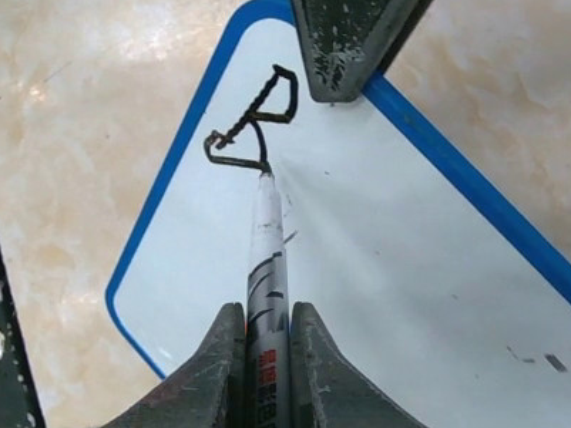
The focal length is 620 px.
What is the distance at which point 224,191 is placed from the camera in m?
0.214

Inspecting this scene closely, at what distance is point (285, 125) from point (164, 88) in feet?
0.608

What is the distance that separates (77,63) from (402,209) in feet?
0.845

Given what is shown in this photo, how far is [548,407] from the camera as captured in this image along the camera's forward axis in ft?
0.530

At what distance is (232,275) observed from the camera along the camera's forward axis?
0.755 ft

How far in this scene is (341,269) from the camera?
0.193 meters

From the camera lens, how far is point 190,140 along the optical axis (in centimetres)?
21.3

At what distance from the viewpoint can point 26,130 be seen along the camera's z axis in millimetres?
357

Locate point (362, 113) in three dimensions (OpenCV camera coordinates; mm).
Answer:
(20, -27, 163)

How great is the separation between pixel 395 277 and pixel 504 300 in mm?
33

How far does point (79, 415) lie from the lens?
340 mm

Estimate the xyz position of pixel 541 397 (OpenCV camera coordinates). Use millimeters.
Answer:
(68, 49, 161)

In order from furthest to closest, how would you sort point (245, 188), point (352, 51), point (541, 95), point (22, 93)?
1. point (22, 93)
2. point (541, 95)
3. point (245, 188)
4. point (352, 51)

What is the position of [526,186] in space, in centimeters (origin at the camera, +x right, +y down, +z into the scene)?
(12.8, -1.4, 32.7)

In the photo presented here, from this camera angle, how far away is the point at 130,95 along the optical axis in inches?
13.88

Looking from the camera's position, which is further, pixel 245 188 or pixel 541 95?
pixel 541 95

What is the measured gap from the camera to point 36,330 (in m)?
0.346

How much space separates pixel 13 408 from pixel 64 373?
0.035 metres

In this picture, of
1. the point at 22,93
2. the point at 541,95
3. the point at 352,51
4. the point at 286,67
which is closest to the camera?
the point at 352,51

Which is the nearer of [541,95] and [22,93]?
[541,95]

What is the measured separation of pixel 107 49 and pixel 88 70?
16mm

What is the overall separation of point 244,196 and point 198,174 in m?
0.021

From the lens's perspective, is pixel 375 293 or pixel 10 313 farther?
pixel 10 313
